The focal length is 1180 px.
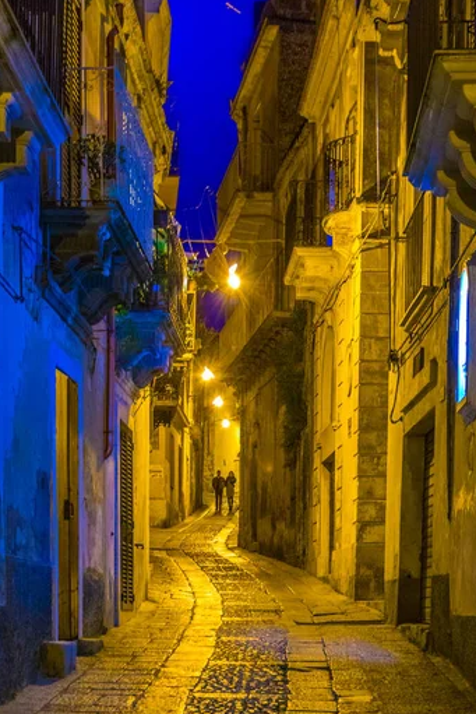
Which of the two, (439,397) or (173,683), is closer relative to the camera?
(173,683)

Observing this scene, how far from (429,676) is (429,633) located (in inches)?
60.1

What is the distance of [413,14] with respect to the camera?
35.9ft

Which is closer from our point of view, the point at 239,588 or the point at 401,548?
the point at 401,548

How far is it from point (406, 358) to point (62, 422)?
13.7 feet

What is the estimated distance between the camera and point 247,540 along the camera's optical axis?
104ft

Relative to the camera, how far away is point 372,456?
651 inches

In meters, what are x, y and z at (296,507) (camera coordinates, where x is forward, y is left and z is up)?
(24.48, -1.22, -3.14)

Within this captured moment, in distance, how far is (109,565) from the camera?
14.4 metres

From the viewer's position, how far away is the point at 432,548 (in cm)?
1238

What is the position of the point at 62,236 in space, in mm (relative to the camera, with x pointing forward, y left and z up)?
(10638, 1588, 1084)

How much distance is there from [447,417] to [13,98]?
17.2 feet

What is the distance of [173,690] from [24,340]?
9.78 ft

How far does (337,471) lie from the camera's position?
18.8 m

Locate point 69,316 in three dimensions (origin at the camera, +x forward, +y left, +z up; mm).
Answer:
(11608, 1664, 399)

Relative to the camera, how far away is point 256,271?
3093 cm

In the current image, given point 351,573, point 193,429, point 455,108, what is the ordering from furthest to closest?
1. point 193,429
2. point 351,573
3. point 455,108

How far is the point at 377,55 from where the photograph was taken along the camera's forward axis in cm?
1644

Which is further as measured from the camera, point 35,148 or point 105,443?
point 105,443

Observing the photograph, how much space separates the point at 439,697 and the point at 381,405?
8.37 metres

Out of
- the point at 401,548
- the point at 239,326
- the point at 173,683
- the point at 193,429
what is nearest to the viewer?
the point at 173,683

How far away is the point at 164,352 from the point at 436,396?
6.40 m

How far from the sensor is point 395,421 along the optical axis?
47.3 ft
